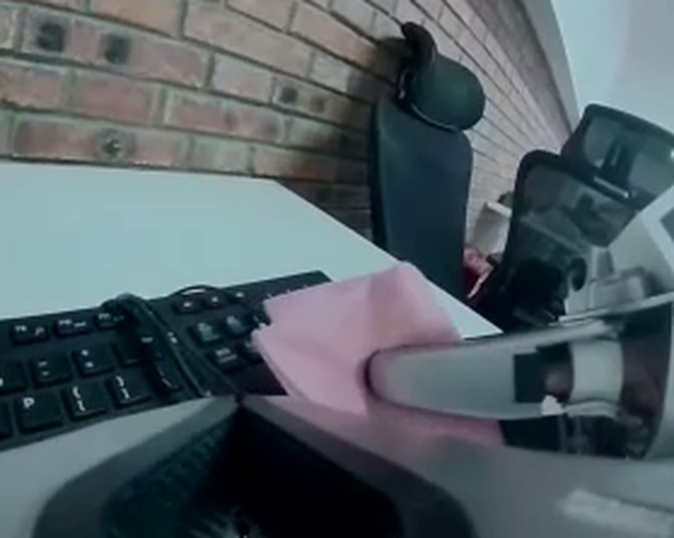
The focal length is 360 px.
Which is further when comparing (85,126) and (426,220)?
(426,220)

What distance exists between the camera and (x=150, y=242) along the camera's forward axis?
286mm

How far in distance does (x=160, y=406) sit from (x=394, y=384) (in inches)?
4.01

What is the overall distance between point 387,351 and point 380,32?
2.203 feet

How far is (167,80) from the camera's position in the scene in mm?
388

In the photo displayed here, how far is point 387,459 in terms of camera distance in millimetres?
75

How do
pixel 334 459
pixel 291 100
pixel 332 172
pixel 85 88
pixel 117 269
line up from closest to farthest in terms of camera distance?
pixel 334 459, pixel 117 269, pixel 85 88, pixel 291 100, pixel 332 172

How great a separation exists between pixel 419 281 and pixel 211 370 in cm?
11.1

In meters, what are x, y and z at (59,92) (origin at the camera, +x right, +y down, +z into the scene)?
(-0.298, -0.196, 0.294)

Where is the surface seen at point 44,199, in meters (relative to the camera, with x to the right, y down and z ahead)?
(-0.269, -0.062, 0.263)

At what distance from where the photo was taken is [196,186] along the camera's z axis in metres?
0.447

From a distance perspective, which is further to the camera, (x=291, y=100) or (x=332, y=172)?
(x=332, y=172)

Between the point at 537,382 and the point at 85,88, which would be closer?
the point at 537,382

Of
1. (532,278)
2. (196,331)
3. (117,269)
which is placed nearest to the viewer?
(196,331)

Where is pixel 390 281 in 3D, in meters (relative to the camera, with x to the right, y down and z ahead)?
(0.027, 0.006, 0.189)

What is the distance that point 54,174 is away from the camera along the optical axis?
0.310m

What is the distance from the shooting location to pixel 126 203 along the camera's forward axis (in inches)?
12.81

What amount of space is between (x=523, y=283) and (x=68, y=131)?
1246mm

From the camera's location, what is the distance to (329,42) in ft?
1.820

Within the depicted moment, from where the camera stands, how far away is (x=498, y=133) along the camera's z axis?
1.403 meters

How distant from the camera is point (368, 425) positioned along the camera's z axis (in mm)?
93

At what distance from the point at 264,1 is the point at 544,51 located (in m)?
1.429

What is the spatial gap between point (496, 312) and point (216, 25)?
119.6cm
